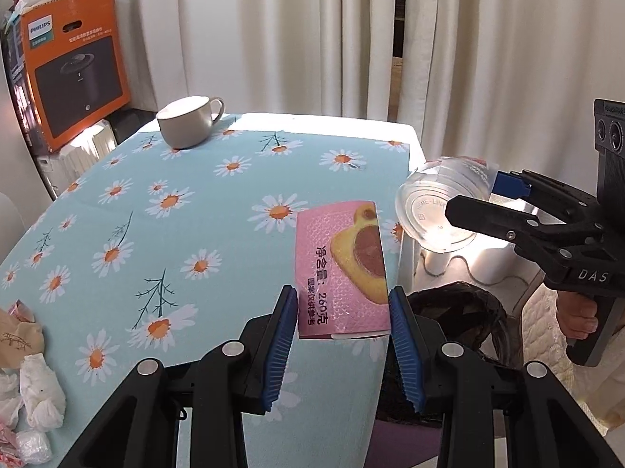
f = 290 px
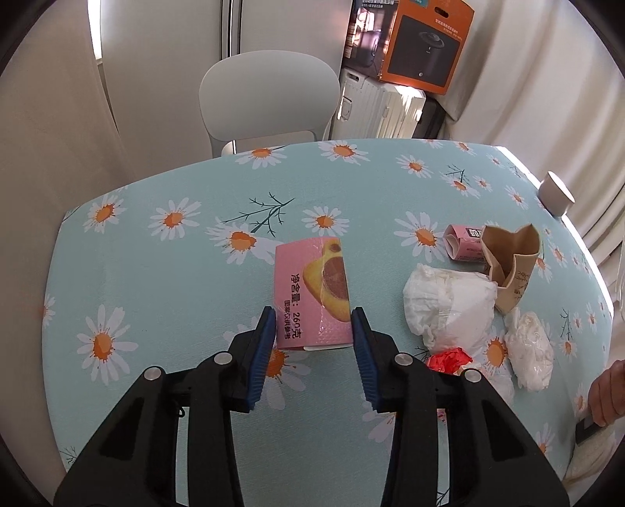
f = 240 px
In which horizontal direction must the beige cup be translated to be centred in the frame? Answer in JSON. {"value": "left"}
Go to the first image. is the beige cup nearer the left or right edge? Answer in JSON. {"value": "left"}
